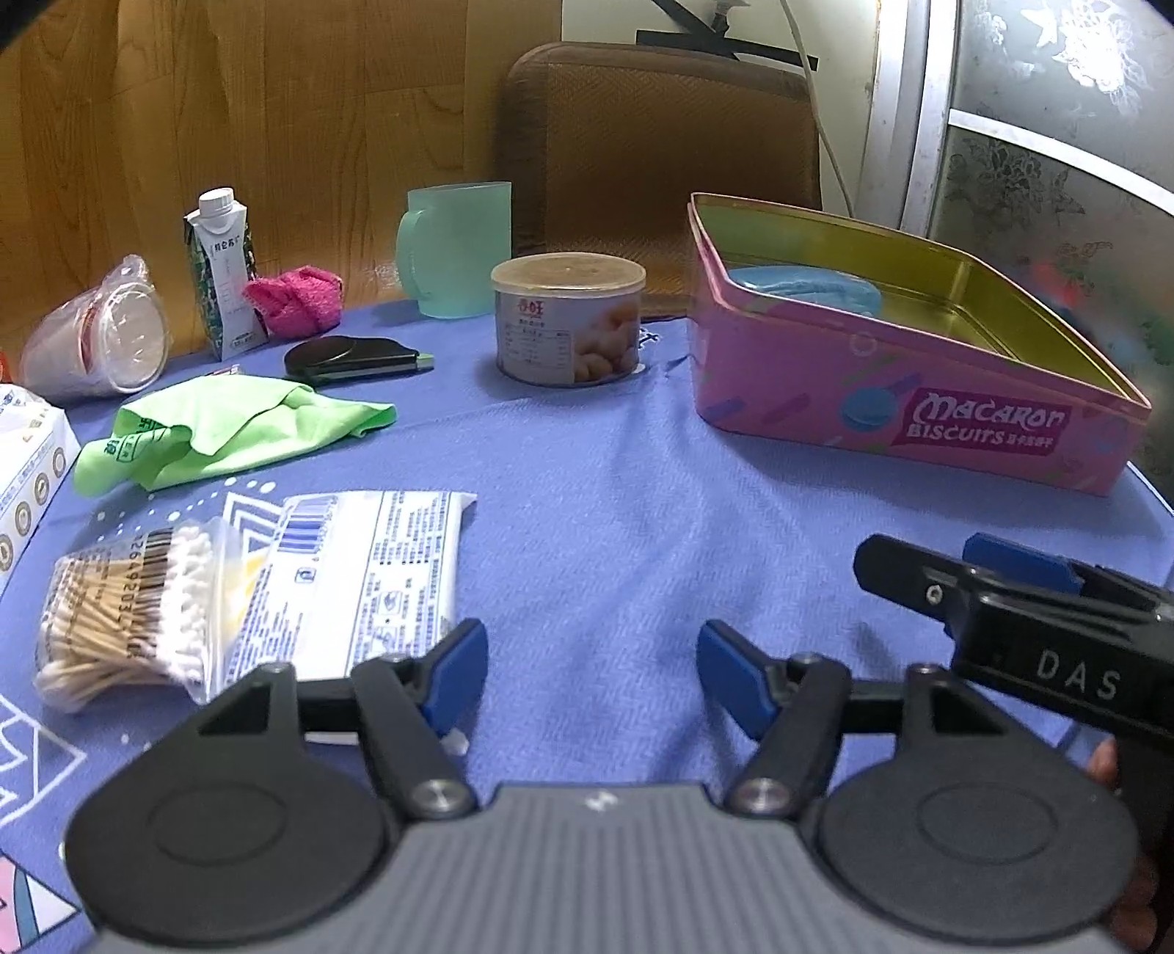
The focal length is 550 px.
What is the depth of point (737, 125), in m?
0.452
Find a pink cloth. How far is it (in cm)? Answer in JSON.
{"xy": [296, 296], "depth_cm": 34.1}
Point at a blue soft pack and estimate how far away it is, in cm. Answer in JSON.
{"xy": [807, 287], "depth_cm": 35.4}
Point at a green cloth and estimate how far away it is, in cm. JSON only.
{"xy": [219, 434], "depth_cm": 22.1}
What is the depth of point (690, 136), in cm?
44.5
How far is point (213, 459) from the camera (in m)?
0.218
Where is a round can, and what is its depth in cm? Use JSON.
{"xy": [569, 318], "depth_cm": 26.5}
